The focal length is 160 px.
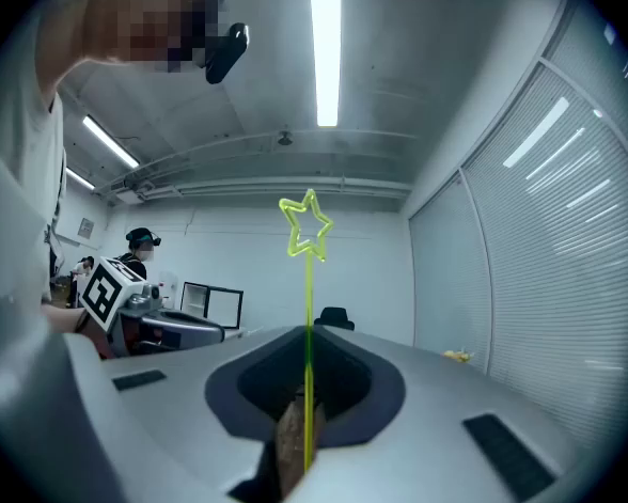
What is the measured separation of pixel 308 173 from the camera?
2.51 m

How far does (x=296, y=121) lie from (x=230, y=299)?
265.0cm

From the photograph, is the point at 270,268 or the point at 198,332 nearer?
the point at 198,332

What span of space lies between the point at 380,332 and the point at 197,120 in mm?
4390

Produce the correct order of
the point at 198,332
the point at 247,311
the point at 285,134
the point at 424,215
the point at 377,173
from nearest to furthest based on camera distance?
the point at 198,332, the point at 285,134, the point at 424,215, the point at 247,311, the point at 377,173

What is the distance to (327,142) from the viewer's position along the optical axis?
2.18m

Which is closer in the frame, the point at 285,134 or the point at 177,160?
the point at 285,134

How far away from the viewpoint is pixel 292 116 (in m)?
1.95

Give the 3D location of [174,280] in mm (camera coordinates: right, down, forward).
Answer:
(-2467, 537, 2294)

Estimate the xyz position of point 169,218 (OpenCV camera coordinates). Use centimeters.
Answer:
(-316.1, -70.6, 274.3)

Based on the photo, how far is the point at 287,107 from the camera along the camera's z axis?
1.81m

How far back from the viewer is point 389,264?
2.21 metres

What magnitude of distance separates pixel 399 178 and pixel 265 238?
2.39 m

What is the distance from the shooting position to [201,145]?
1.68 metres

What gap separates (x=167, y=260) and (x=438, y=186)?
4.36m

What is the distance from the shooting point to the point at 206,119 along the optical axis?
6.230 feet

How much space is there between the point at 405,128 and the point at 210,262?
147.41 inches

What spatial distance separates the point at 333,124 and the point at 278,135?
0.64 metres

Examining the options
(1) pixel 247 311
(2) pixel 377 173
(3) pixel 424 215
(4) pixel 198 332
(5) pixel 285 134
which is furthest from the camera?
(2) pixel 377 173

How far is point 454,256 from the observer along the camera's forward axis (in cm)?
122.8

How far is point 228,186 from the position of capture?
2217mm

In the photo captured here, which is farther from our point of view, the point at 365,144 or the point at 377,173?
the point at 377,173

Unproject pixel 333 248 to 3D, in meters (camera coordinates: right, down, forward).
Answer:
(0.290, -0.046, 2.351)
